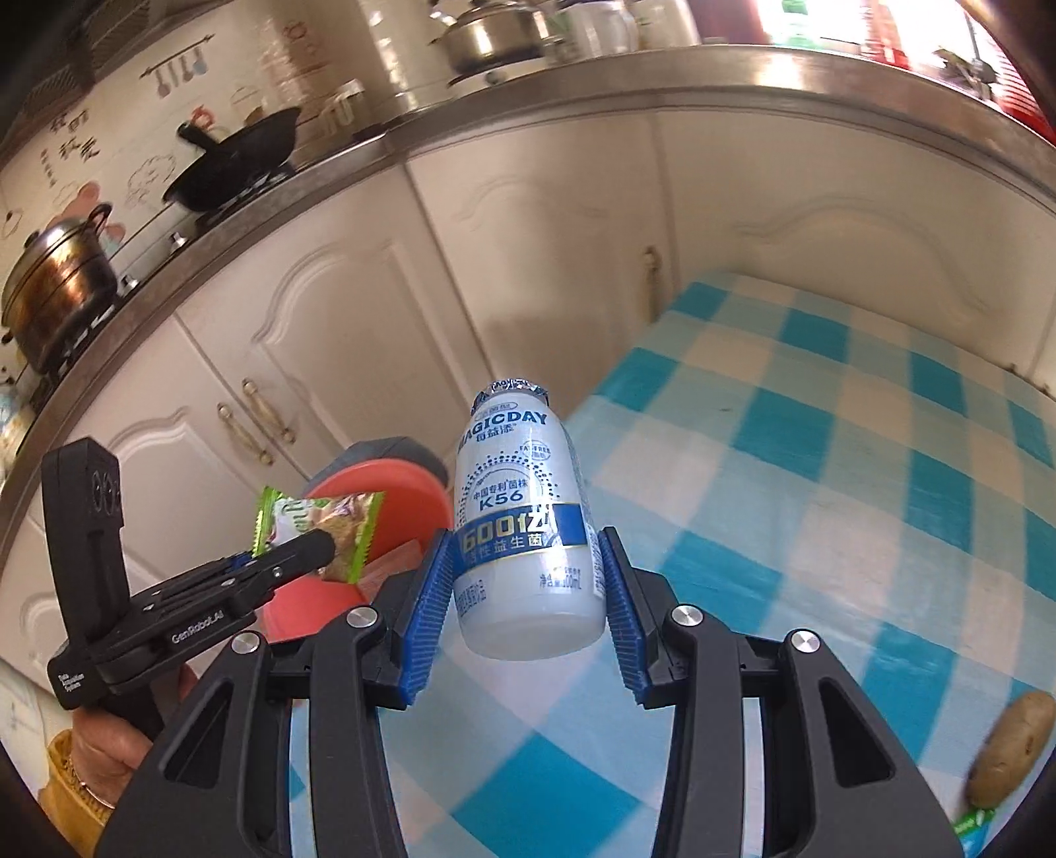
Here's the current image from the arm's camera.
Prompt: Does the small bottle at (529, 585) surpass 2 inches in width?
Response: Nope

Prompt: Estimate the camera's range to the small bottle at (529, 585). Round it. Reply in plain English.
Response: The depth of the small bottle at (529, 585) is 4 inches.

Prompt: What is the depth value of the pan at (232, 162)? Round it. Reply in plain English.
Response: The camera's distance to the pan at (232, 162) comes out to 16 inches.

